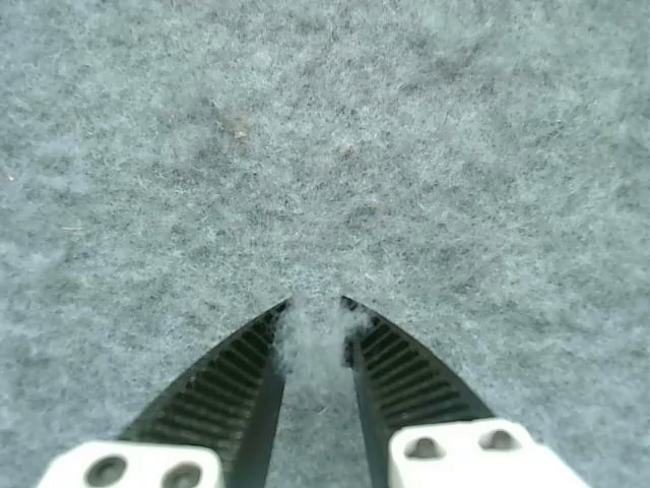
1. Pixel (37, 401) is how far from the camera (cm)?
13.7
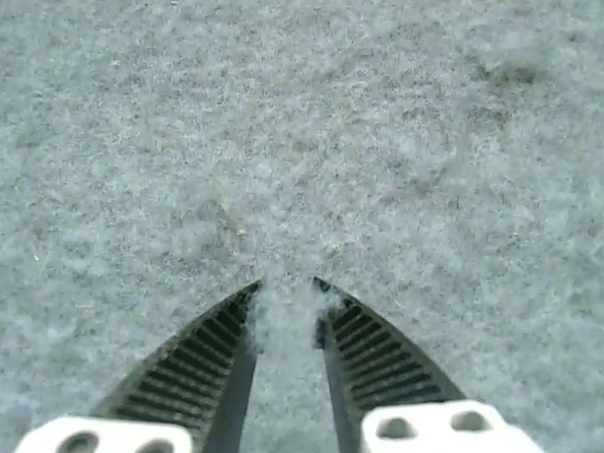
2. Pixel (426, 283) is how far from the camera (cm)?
16.1
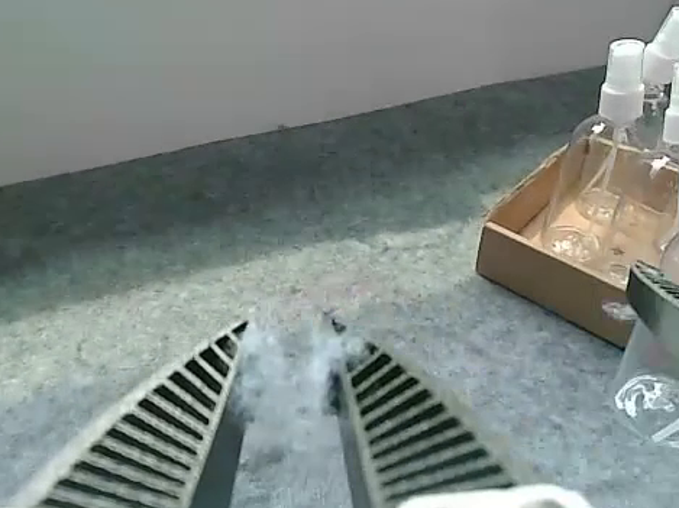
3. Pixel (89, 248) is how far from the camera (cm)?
43.4
